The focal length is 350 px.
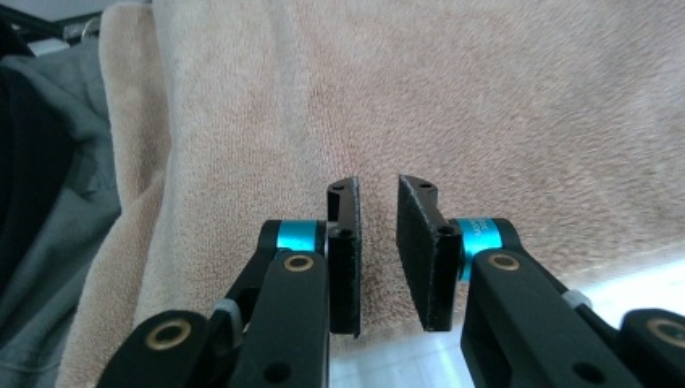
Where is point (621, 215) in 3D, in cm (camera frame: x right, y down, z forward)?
(9.8, 0.8, 12.2)

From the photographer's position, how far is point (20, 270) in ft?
0.72

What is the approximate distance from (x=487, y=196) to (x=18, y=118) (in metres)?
0.33

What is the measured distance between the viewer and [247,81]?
185mm

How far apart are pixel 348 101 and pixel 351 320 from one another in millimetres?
117

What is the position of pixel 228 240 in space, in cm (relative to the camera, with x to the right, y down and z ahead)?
(-4.3, 1.8, 13.4)

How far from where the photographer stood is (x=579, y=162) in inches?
5.60

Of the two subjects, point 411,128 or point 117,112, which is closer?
point 411,128

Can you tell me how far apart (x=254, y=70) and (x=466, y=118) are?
0.11 m

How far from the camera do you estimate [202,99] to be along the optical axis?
0.594ft

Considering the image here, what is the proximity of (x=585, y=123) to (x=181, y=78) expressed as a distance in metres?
0.20

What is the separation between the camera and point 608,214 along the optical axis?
12.4cm

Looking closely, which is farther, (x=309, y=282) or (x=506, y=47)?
(x=506, y=47)

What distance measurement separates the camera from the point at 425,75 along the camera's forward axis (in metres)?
0.18

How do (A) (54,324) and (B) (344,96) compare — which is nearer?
(B) (344,96)

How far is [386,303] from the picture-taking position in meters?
0.11

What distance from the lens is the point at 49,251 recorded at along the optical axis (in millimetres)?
231

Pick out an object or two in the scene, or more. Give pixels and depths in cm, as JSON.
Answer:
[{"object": "towel", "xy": [445, 97], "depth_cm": 17.3}]
